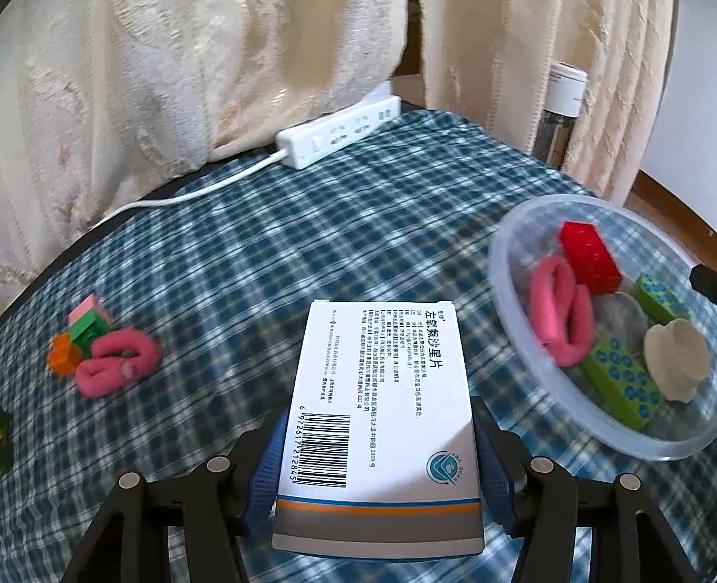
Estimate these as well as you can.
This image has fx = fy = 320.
How far is the white medicine box at (383, 401) away from the white power strip at (339, 131)? No need to be exact. Write numbers in words. Answer: thirty-four centimetres
Depth estimate for the white medicine box at (383, 401), please. No need to be exact. Write numbers in words. Answer: eleven centimetres
Is the red brick at (590, 262) less than 48 centimetres away from where the picture was taken? Answer: yes
From the camera, how far is the spot at pixel (517, 463)? No need to be exact. Write numbers in words. Answer: seven centimetres
Tell which is farther away: the spot at pixel (359, 248) or the white power strip at (339, 131). Answer: the white power strip at (339, 131)
